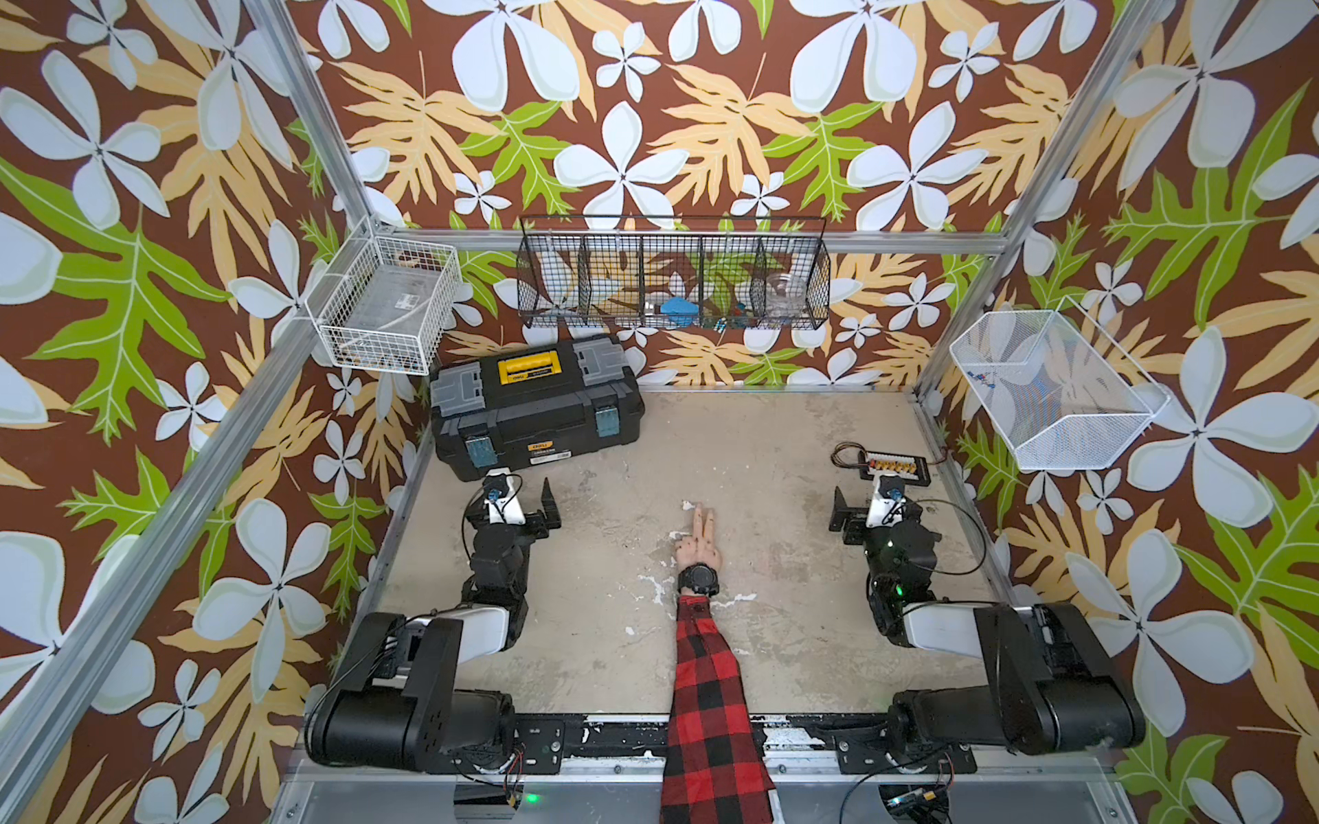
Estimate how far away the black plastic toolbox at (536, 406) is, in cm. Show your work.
Endpoints: (524, 349), (547, 462)
True span ≈ 24.1 cm
Span in the image = √((547 − 524)² + (462 − 349)²) = 115 px
Focal length ≈ 500 px
Distance = focal length × true span ÷ span in the image = 500 × 24.1 ÷ 115 = 104.8 cm
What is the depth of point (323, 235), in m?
0.829
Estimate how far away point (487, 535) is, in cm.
69.1
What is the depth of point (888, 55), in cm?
73.8
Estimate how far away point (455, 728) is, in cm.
54.8
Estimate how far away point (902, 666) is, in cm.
83.6
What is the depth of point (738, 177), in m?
0.873
